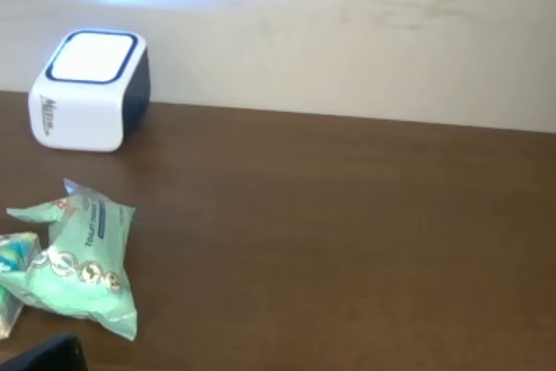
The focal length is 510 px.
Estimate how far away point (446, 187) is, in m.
0.495
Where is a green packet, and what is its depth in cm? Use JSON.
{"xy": [73, 285], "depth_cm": 29.7}
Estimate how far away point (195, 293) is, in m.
0.346
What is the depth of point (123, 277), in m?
0.313
